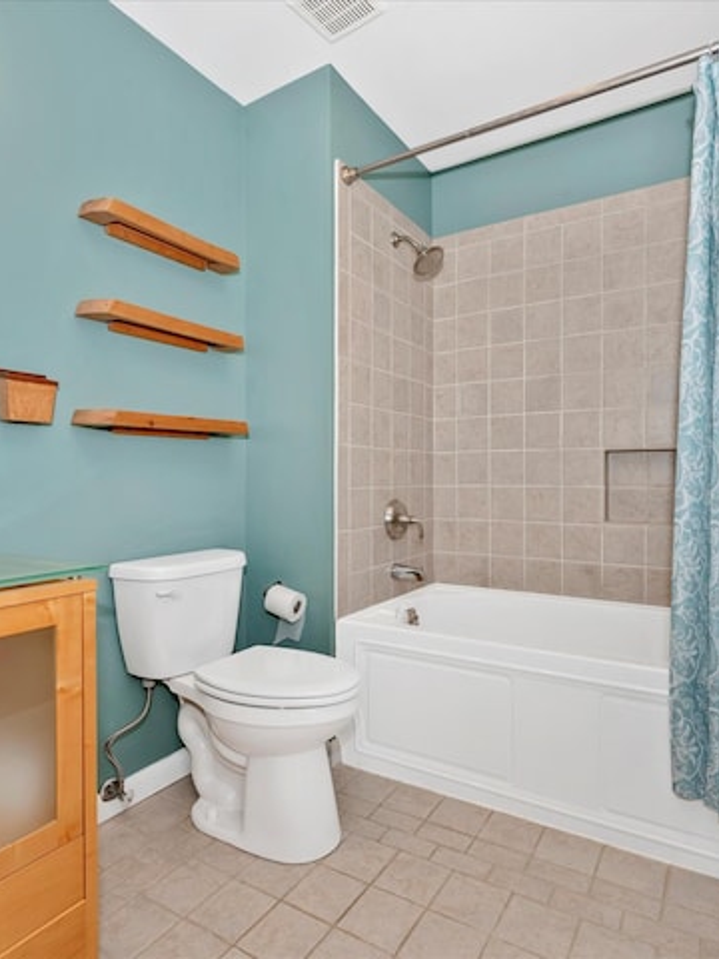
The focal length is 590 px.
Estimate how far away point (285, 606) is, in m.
2.180
